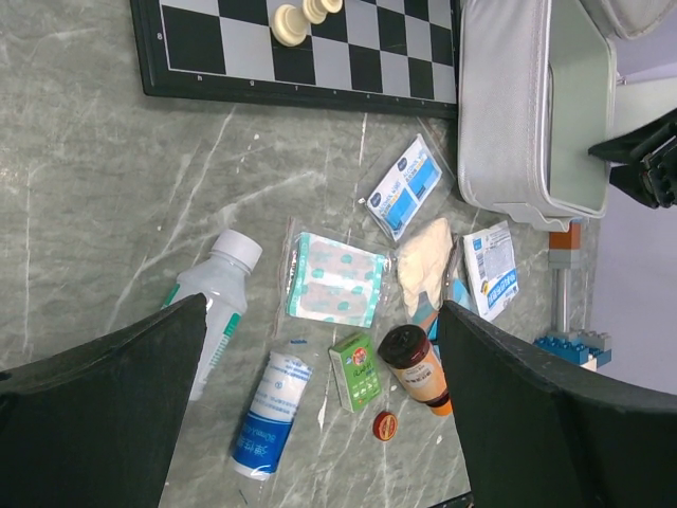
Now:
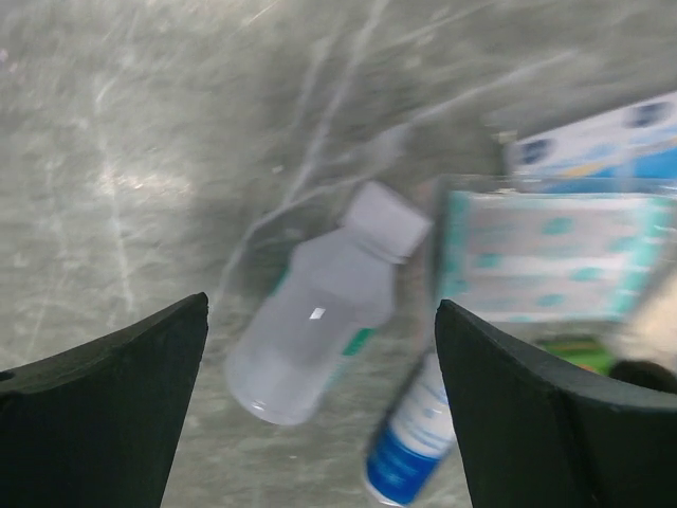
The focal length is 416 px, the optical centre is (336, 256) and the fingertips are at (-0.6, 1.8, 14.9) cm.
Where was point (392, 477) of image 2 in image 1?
[257, 448]
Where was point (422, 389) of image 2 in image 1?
[271, 370]
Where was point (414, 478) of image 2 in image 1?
[274, 443]
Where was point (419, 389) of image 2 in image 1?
[268, 372]
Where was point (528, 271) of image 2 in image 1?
[335, 284]
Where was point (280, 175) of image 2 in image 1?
[162, 231]
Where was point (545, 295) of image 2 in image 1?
[341, 302]
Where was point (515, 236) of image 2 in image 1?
[330, 260]
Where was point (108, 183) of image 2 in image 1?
[25, 235]
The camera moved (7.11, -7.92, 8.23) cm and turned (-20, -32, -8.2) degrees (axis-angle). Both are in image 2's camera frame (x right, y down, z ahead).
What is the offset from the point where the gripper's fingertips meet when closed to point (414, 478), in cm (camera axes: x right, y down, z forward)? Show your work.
In image 1: (274, 443)
Lens distortion: small
Corrected for the turn = (274, 443) rotated by (20, 32, 8.2) degrees = (497, 297)
Parallax in y = 297 - 478 = -181 px
Pixels from centre = 297 - 256 = 41 px
Depth = (focal length * move down - pixels from centre * move ahead) / parallax = (416 * (-7.92) - 41 * 8.23) / (-181) = (-3294.72 - 337.43) / (-181) = -3632.15 / (-181) = 20.1 cm
Right of the camera ≈ 3.8 cm
Down from the camera ≈ 10.9 cm
From the fingertips = (right, down, depth) - fingertips = (3.8, 10.9, 20.1) - (-0.6, 1.8, 14.9) = (4.4, 9.1, 5.2) cm
Between the fingers? no
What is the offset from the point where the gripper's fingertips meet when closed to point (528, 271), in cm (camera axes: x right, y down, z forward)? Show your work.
In image 1: (335, 284)
Lens distortion: small
Corrected for the turn = (335, 284) rotated by (20, 32, 8.2) degrees = (609, 143)
Parallax in y = 143 - 271 = -128 px
Pixels from centre = 143 - 256 = -113 px
Depth = (focal length * move down - pixels from centre * move ahead) / parallax = (416 * (-7.92) - (-113) * 8.23) / (-128) = (-3294.72 - (-929.99)) / (-128) = -2364.73 / (-128) = 18.5 cm
Right of the camera = (x - centre x) * depth / focal length = (528 - 336) * 18.5 / 416 = 8.5 cm
Down from the camera = (y - centre y) * depth / focal length = (271 - 256) * 18.5 / 416 = 0.7 cm
From the fingertips = (right, down, depth) - fingertips = (8.5, 0.7, 18.5) - (-0.6, 1.8, 14.9) = (9.1, -1.1, 3.6) cm
Between the fingers? no
